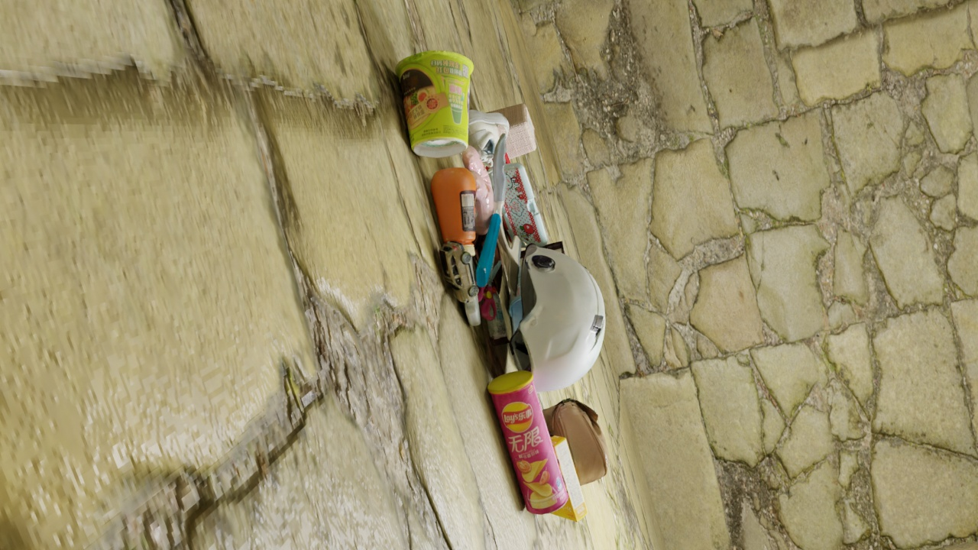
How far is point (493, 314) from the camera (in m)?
1.14
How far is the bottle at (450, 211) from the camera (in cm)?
102.3
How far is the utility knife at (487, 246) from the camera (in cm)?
110.0
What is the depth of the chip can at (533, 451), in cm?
107.0
